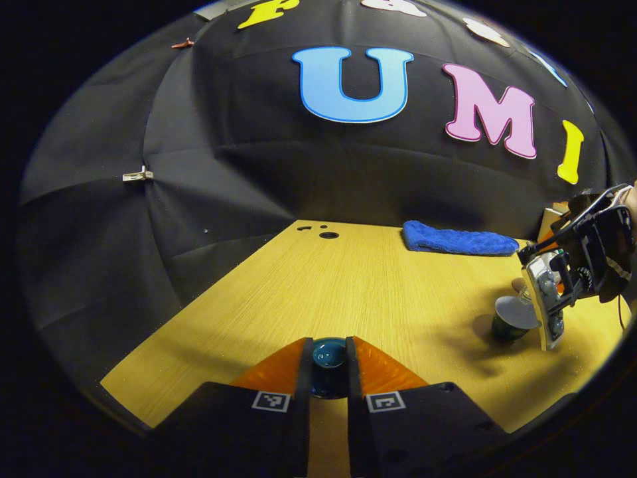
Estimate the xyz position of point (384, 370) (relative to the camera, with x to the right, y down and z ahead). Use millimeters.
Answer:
(33, 77, 87)

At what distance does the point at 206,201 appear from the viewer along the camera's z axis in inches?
25.01

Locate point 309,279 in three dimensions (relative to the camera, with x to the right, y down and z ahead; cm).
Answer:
(-1.7, 8.5, 39.0)

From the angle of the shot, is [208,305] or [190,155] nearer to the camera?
[208,305]

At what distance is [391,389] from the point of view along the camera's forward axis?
0.069m

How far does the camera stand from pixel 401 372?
0.275 feet

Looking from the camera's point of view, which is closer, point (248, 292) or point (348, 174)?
point (248, 292)

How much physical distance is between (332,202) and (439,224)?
372mm

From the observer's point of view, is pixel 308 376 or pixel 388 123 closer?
pixel 308 376

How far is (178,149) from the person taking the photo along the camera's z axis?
1.726 feet

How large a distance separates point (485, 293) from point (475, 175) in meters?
0.434

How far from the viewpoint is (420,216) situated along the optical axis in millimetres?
649

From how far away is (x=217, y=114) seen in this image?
1.735 feet

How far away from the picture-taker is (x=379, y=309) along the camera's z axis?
0.299m

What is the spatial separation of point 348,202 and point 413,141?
0.307 metres

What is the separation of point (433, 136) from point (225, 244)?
78.3 centimetres

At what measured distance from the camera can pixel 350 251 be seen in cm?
53.2
